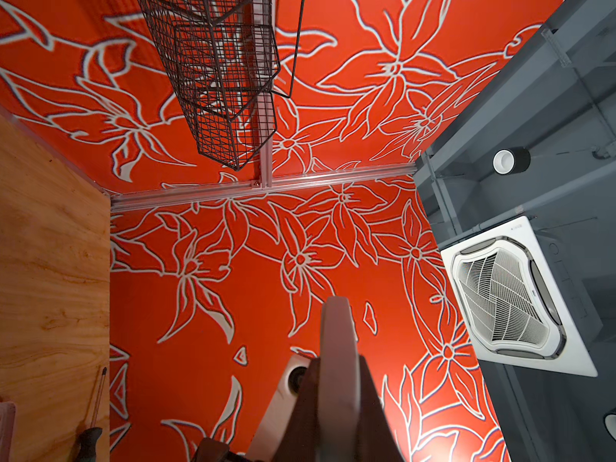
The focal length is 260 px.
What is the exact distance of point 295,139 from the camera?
661 mm

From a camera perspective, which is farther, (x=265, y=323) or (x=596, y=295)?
(x=596, y=295)

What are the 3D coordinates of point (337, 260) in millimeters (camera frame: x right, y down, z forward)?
(97, 83, 806)

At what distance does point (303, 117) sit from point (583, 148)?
247.7 centimetres

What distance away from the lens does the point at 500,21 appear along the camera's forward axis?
440 millimetres

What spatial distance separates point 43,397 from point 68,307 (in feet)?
0.43

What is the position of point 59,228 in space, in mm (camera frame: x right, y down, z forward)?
(-438, -5, 507)

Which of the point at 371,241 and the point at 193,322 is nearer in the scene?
the point at 193,322

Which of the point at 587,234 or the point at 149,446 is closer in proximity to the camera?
the point at 149,446

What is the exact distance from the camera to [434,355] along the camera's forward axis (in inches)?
29.79

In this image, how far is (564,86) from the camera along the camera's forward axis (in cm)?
178.6

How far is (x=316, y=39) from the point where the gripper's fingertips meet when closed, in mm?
477

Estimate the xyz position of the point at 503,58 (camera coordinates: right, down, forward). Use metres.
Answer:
(0.436, -0.360, 0.526)

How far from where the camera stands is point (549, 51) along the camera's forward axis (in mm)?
1527

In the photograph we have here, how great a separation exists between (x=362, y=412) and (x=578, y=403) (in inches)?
133.55

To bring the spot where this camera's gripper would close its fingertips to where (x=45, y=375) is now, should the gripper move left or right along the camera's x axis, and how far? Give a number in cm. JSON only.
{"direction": "left", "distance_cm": 39.8}

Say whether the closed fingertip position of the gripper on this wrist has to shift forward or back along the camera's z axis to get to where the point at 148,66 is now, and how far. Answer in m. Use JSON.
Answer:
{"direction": "forward", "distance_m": 0.335}

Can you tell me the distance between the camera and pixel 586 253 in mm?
1880

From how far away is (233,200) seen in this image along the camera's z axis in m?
0.82

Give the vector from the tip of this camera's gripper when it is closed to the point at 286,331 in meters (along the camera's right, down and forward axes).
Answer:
(-0.062, 0.208, 0.635)

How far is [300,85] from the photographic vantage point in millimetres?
507

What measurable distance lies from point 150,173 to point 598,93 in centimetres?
283.9

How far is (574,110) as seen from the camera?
1.82 meters

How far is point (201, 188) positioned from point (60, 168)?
11.86 inches

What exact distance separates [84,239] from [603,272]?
9.864ft

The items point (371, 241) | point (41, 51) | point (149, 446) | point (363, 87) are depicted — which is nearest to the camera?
point (41, 51)

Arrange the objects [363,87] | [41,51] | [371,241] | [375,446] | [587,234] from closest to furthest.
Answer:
[375,446]
[41,51]
[363,87]
[371,241]
[587,234]
